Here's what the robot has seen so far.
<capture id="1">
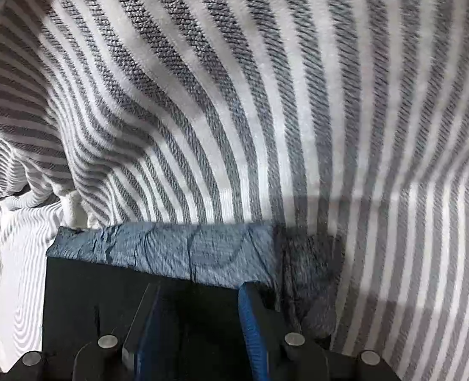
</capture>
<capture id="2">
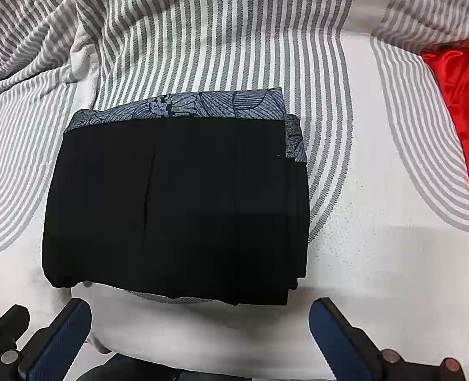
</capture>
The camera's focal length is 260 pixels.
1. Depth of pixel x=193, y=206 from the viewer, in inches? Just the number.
8.6
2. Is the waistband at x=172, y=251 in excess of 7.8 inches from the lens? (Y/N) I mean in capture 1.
N
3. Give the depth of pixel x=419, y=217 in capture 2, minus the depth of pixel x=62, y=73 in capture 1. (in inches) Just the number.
6.1
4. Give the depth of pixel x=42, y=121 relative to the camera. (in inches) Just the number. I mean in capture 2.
13.5
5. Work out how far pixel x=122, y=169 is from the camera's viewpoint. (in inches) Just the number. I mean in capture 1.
6.4
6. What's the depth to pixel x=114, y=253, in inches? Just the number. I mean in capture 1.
6.0
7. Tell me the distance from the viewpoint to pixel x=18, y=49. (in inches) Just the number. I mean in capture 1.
3.4
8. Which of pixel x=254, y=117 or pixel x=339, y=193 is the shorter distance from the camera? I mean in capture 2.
pixel x=254, y=117
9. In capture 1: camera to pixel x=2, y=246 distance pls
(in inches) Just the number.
15.2
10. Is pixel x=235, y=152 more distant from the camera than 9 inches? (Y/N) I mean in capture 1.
N
